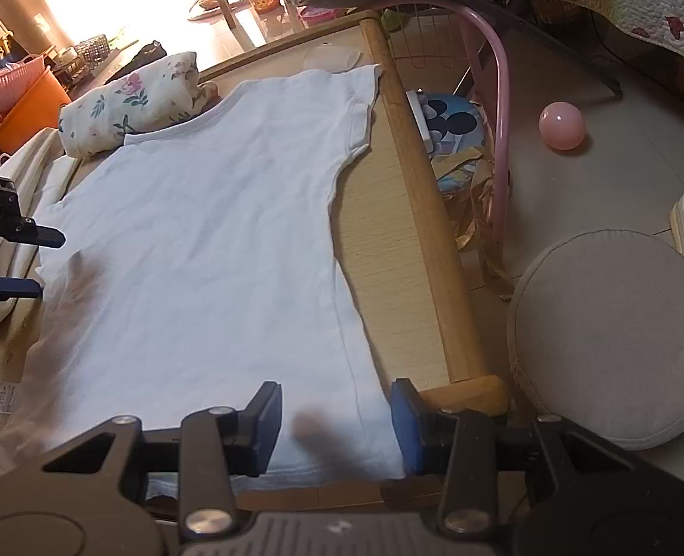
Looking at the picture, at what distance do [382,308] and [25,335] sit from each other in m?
0.29

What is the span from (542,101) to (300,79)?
2.604ft

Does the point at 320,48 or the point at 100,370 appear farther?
the point at 320,48

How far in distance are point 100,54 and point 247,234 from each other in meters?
2.85

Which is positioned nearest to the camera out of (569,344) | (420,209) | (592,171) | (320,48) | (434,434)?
(434,434)

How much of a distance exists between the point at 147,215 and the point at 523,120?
0.85 m

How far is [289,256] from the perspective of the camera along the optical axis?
9.36 inches

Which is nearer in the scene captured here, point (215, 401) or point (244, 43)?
point (215, 401)

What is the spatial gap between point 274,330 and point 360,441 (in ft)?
0.24

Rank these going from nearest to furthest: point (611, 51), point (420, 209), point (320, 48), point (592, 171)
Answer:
point (420, 209) < point (320, 48) < point (592, 171) < point (611, 51)

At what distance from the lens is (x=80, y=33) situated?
7.719 ft

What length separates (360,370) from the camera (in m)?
0.18

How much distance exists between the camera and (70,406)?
231mm

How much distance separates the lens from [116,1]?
2248 mm

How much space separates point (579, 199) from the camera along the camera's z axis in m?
0.74

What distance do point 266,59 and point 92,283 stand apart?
0.27 m

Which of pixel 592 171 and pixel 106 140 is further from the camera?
pixel 592 171

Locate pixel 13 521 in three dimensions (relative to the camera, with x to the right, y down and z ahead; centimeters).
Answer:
(-4.7, 3.5, 4.3)

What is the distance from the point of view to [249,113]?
13.12 inches

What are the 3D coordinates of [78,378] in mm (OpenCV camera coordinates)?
(-169, 63, 242)

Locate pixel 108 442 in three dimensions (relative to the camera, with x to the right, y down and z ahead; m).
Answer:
(-0.045, 0.032, 0.073)

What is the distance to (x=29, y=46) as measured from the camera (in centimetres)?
210.1

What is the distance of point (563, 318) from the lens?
1.504ft
